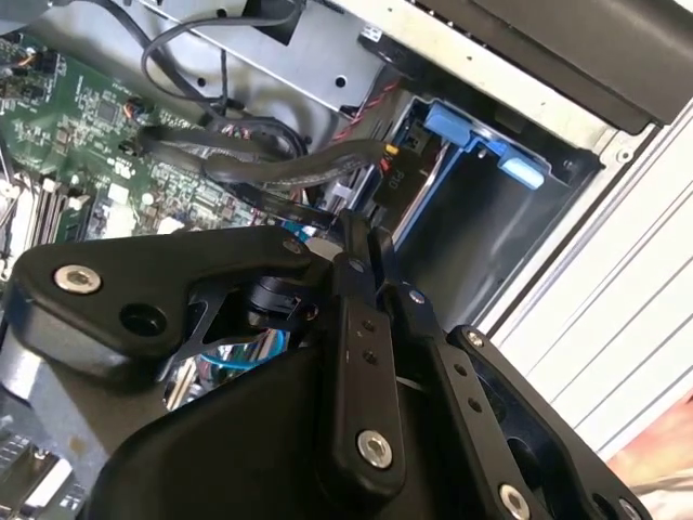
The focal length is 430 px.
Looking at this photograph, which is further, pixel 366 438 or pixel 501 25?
pixel 501 25

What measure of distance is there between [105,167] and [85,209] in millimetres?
36

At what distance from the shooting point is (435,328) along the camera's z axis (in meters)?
0.113

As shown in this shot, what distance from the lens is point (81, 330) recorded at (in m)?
0.064

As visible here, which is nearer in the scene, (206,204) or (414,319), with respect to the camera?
(414,319)

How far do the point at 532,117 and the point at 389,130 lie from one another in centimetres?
5.3

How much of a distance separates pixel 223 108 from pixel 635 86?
0.242 metres

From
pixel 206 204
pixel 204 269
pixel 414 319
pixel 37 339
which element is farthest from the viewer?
pixel 206 204

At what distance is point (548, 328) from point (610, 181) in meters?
0.234

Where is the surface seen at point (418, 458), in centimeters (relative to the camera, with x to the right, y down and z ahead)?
(1.3, 3.6, 7.6)

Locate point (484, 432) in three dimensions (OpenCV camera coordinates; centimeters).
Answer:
(2.6, 3.2, 7.8)

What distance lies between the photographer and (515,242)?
0.183 metres

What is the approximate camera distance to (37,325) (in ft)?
0.211

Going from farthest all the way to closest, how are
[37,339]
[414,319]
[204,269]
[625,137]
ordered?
[625,137], [414,319], [204,269], [37,339]

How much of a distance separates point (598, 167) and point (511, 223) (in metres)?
0.052

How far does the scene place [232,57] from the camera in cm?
29.1

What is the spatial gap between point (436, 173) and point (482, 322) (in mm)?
64

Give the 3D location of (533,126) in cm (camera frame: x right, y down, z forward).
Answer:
(6.8, -4.8, 15.5)

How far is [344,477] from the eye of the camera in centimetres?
6.1

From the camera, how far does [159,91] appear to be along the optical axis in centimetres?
30.2

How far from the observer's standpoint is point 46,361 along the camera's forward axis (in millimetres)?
65

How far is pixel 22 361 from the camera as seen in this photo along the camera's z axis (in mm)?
66

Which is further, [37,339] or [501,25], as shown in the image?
[501,25]
